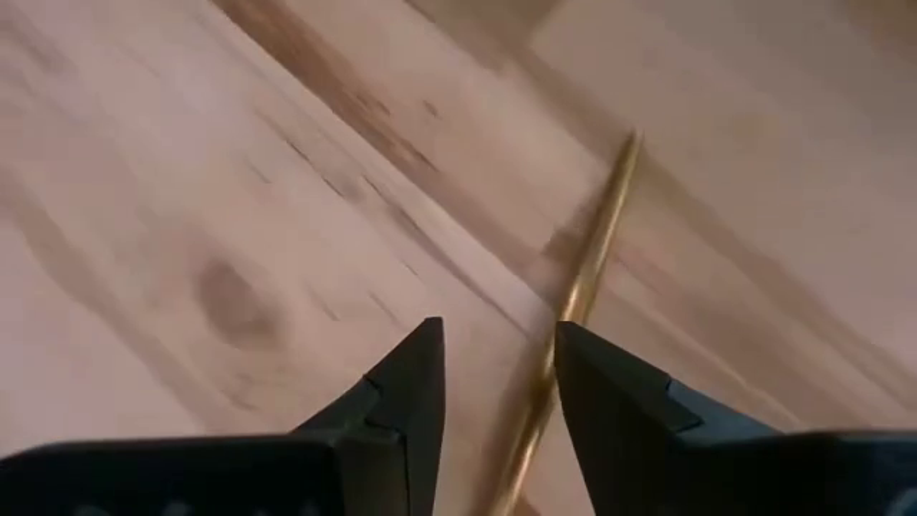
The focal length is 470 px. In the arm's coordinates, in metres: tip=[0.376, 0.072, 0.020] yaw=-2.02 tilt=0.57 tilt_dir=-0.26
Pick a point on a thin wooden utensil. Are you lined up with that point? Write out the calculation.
Thin wooden utensil: at (581, 288)
Spot straight below the gripper: (515, 338)
Offset right in the picture ≈ 0.019 m
Offset up in the picture ≈ 0.015 m
Picture right, in the arm's axes = (cos(yaw), sin(yaw)) = (cos(-2.02), sin(-2.02)) = (-0.434, -0.901)
Picture up, in the arm's axes = (-sin(yaw), cos(yaw)) = (0.901, -0.434)
Move = offset right × picture right + offset up × picture up = 0.019 × (-0.434, -0.901) + 0.015 × (0.901, -0.434) = (0.005, -0.024) m
Goal = tip + move = (0.376, 0.072) + (0.005, -0.024) = (0.381, 0.048) m
Distance to move = √(0.005² + (-0.024)²) = 0.025 m
Lined up (within 0.02 m)? 0.025 ≥ 0.02, so no
